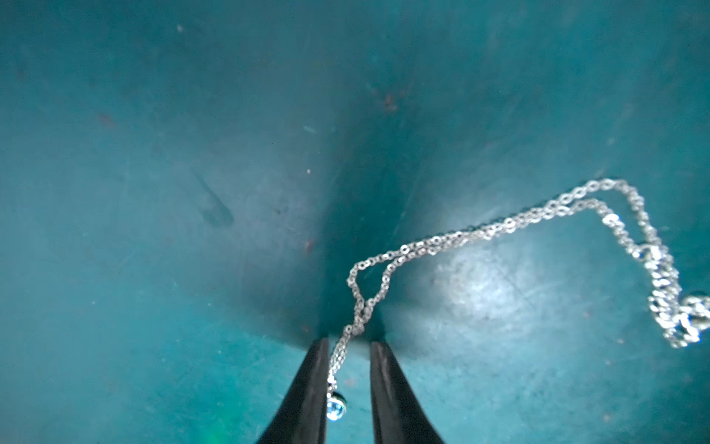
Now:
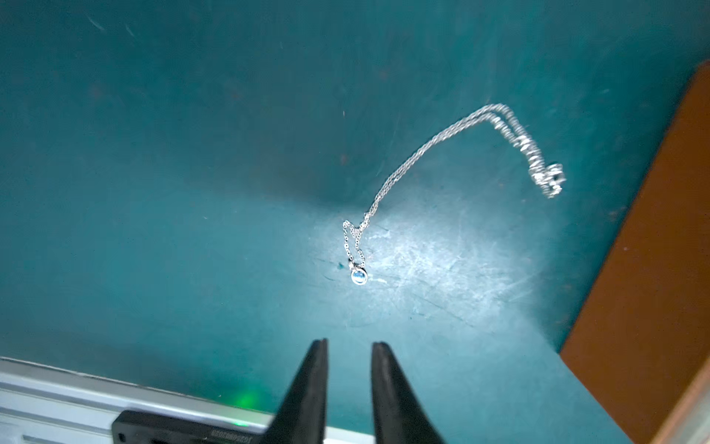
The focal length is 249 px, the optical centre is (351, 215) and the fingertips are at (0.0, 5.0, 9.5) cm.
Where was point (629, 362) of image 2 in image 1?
out of view
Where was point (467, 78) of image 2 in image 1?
[565, 130]
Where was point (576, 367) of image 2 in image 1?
out of view
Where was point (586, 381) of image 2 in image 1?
out of view
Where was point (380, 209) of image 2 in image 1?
[371, 324]
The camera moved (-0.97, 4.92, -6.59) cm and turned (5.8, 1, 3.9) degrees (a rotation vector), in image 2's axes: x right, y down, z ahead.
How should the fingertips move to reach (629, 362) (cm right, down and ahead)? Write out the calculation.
Same point in image 1: out of view, so can't triangulate
Estimated depth ≈ 12.7 cm
Right of the camera ≈ 14.3 cm
Down from the camera ≈ 7.1 cm
Offset = (right, down, depth) − fingertips = (14.3, 7.1, 12.7) − (0.0, 5.0, 9.5) = (14.3, 2.1, 3.2) cm
Would the fingertips close on that exact spot? no
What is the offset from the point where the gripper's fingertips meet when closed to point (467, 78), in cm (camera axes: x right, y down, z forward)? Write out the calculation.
Same point in image 1: (565, 130)
Lens distortion: small
Without the rotation = (565, 130) rotated by (-5.8, -1, -3.9) degrees = (546, 145)
Disparity in x = 546 − 467 = 79 px
Pixels from centre = 546 − 351 = 195 px
Depth = (focal length × move right − pixels from centre × move ahead) ÷ disparity = (249 × (-0.97) − 195 × (-6.59)) ÷ 79 = (-241.53 − (-1285.05)) ÷ 79 = 1043.52 ÷ 79 = 13.2 cm
Right of the camera ≈ 6.3 cm
Down from the camera ≈ -6.7 cm
Offset = (right, down, depth) − fingertips = (6.3, -6.7, 13.2) − (0.0, 5.0, 9.5) = (6.3, -11.7, 3.7) cm
Would the fingertips close on that exact spot? no
